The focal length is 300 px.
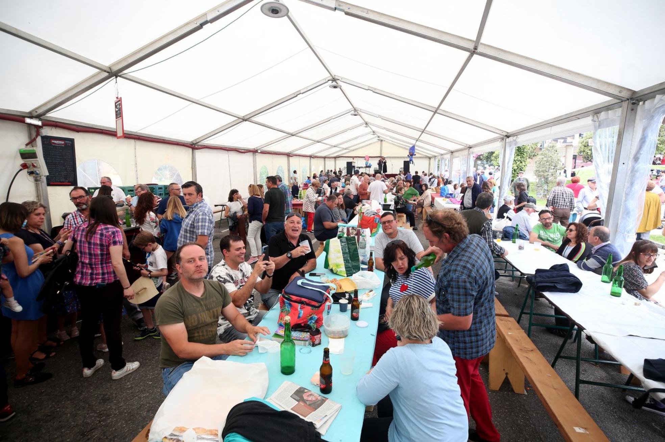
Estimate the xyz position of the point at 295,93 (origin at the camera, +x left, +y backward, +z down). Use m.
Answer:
(0.95, -7.60, -3.24)

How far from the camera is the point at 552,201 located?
592 centimetres

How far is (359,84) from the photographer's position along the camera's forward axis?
7.48 meters

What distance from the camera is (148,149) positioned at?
7164mm

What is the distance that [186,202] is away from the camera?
3.27 metres

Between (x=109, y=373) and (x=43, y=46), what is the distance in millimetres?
3665

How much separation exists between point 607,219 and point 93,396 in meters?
6.39

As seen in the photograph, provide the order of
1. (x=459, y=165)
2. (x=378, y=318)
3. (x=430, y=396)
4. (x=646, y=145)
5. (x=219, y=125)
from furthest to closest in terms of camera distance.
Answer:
(x=459, y=165) > (x=219, y=125) > (x=646, y=145) > (x=378, y=318) > (x=430, y=396)

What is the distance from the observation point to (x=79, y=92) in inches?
173

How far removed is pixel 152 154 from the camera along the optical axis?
7.28 meters

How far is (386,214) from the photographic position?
11.5ft

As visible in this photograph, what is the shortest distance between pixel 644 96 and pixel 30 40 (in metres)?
7.05

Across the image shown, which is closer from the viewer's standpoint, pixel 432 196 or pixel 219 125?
pixel 219 125

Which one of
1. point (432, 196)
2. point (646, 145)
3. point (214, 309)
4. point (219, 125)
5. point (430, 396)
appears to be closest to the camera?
point (430, 396)

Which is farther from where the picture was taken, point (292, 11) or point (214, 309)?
point (292, 11)

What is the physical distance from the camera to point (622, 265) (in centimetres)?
304

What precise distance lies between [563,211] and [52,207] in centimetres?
871

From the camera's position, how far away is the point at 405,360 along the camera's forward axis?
4.61ft

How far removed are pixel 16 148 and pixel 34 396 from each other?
3.77m

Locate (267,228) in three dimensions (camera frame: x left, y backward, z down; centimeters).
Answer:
(125, -575, 15)

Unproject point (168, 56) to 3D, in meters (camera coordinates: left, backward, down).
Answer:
(2.40, -4.40, -2.42)

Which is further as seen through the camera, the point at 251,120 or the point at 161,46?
the point at 251,120

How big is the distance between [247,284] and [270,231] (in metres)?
3.39
